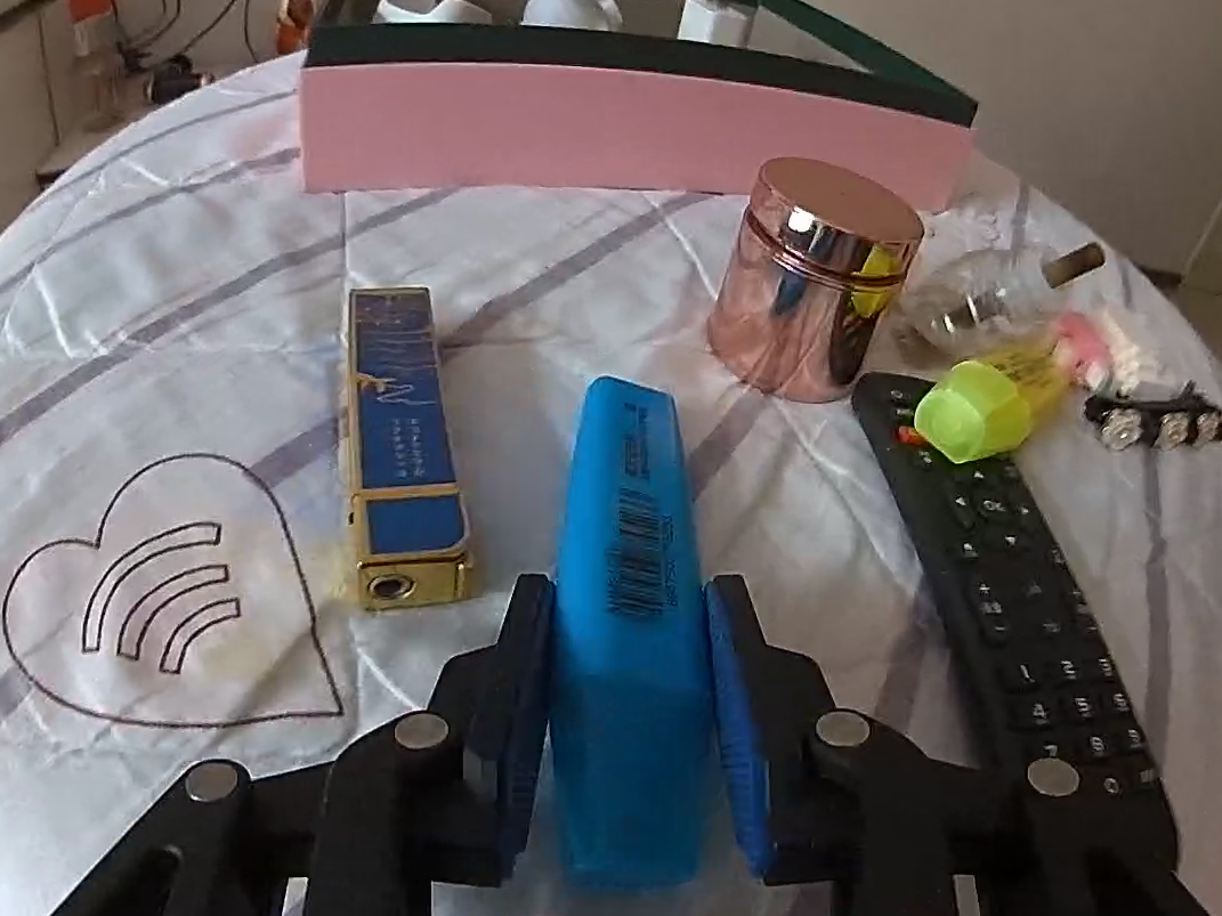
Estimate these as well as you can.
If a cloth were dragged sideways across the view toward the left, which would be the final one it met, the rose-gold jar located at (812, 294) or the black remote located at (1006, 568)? the rose-gold jar
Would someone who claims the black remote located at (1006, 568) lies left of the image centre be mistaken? yes
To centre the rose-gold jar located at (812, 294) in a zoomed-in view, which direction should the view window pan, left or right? right
